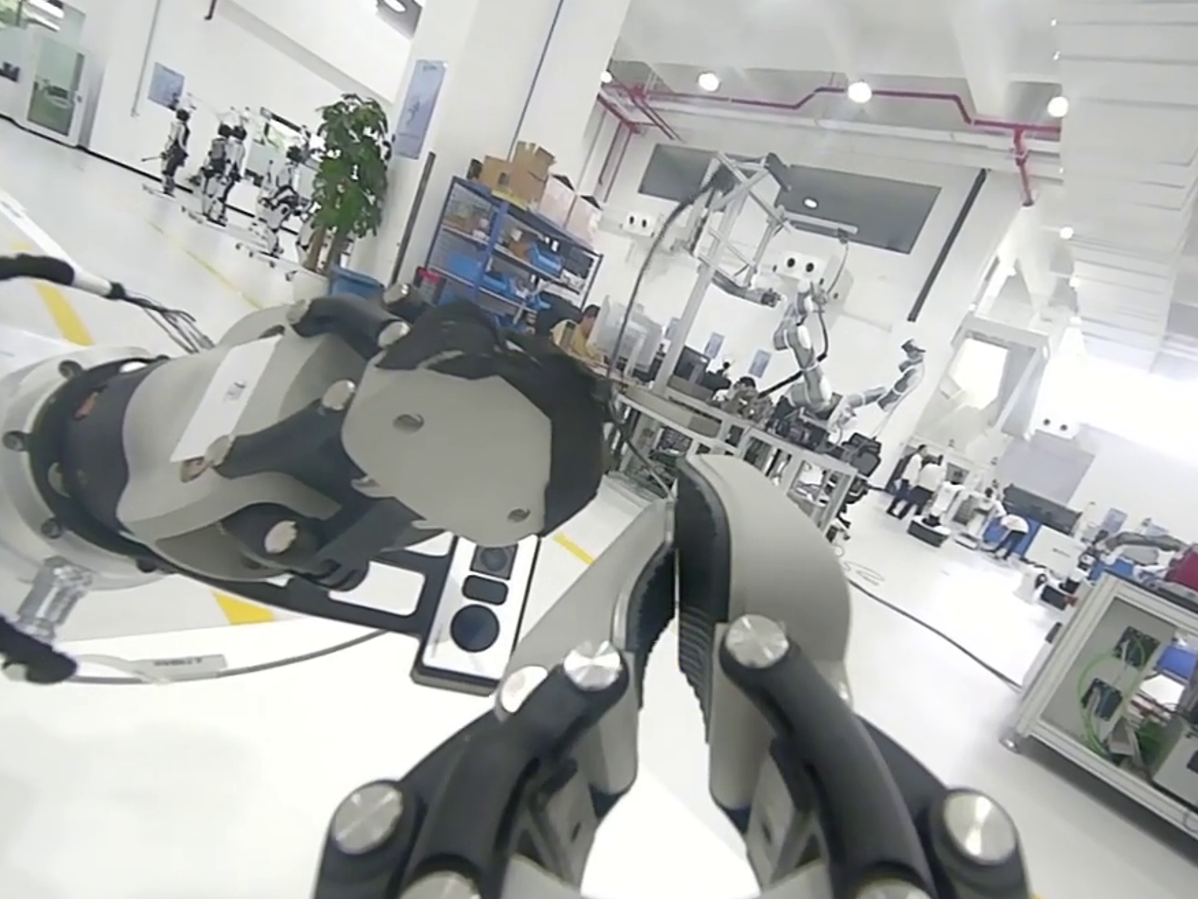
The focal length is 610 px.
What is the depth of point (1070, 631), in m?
2.83
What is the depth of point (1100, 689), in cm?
280.3
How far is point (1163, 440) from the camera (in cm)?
599.5
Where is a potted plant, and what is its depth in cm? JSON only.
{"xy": [350, 189], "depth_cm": 477.8}
